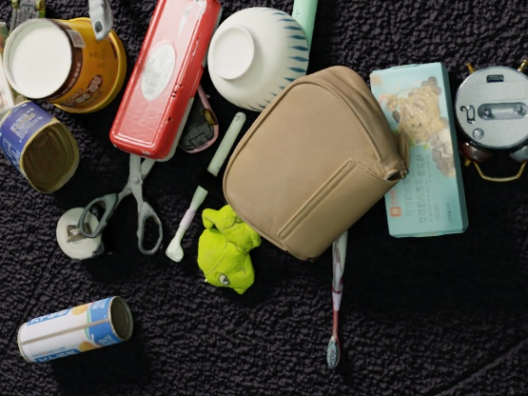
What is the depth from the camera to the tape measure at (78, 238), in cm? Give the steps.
Edges: (80, 207), (80, 260)
Physical size across the view ≈ 6.5 cm
Size in the image = 260 − 207 = 53 px
Focal length ≈ 870 px
Distance from the camera = focal length × physical size / size in the image = 870 × 6.5 / 53 = 106.7 cm
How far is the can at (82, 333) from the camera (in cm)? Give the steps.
Edges: (18, 346), (132, 315)
Physical size across the view ≈ 14.2 cm
Size in the image = √((132 − 18)² + (346 − 315)²) = 118 px
Distance from the camera = focal length × physical size / size in the image = 870 × 14.2 / 118 = 104.7 cm
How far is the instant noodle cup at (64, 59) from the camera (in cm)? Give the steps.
Edges: (3, 65), (127, 65)
Physical size across the view ≈ 14.8 cm
Size in the image = 127 − 3 = 124 px
Distance from the camera = focal length × physical size / size in the image = 870 × 14.8 / 124 = 103.8 cm
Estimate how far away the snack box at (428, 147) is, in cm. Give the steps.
Edges: (407, 64), (429, 236)
Physical size across the view ≈ 17.9 cm
Size in the image = √((429 − 407)² + (236 − 64)²) = 173 px
Distance from the camera = focal length × physical size / size in the image = 870 × 17.9 / 173 = 90.0 cm
